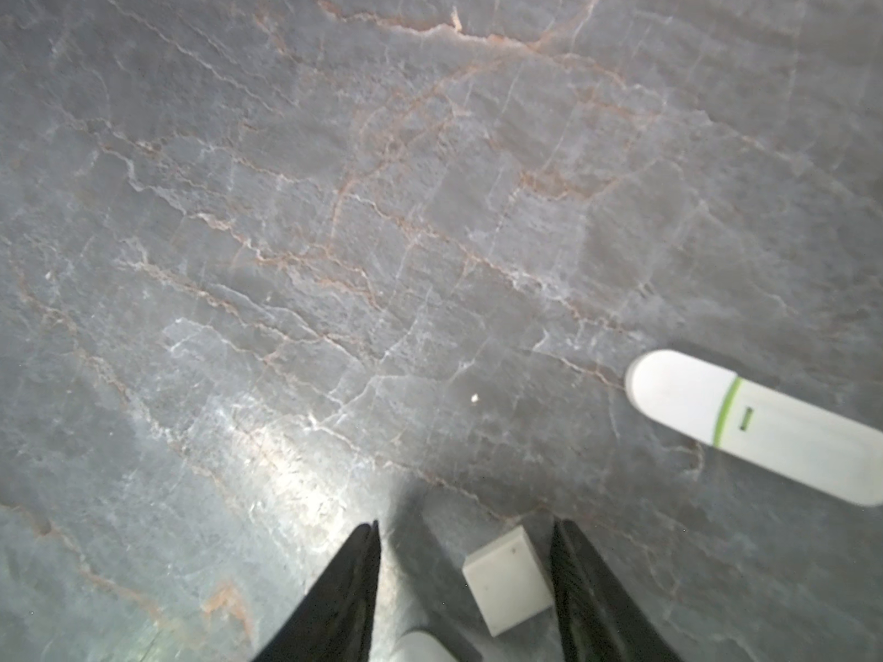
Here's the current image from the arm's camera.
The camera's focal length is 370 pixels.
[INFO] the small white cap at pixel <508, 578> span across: 2cm
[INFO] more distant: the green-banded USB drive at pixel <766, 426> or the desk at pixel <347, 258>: the desk
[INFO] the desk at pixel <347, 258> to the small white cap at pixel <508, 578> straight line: 9cm
